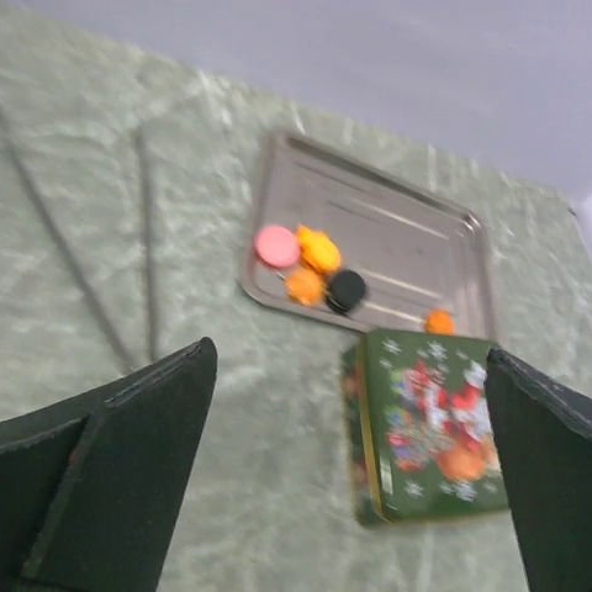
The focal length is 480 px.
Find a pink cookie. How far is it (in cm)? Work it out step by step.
Location: (278, 249)
Opposite edges: (255, 247), (299, 247)
Size in the image = 299 - 255 = 44 px
Actual size ≈ 4.6 cm
Depth = focal length * actual size / size in the image = 480 * 4.6 / 44 = 50.2 cm
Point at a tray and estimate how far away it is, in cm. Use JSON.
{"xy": [417, 247], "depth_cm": 64.0}
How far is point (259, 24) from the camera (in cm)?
55.7
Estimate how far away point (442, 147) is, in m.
0.787
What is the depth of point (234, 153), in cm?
55.4
